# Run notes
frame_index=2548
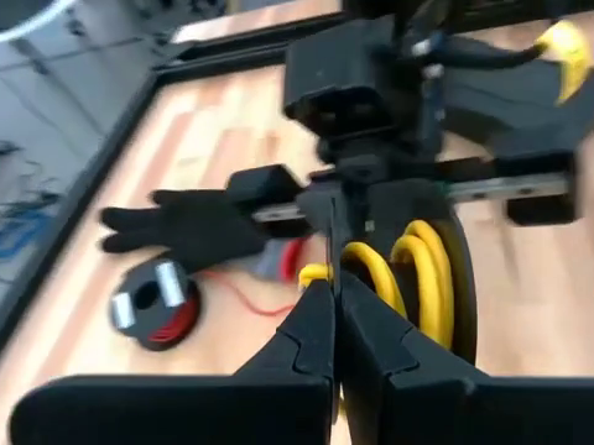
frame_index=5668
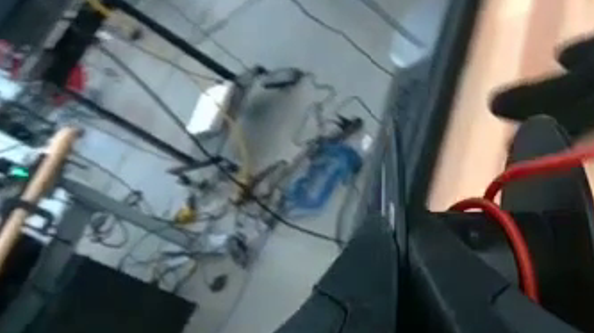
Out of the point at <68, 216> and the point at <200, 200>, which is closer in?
the point at <68, 216>
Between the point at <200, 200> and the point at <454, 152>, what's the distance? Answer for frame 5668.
2633 millimetres
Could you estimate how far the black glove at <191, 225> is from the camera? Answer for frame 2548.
373 millimetres
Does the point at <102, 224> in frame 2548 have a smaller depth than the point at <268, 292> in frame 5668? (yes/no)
yes
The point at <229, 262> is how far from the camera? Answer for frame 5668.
2355 millimetres
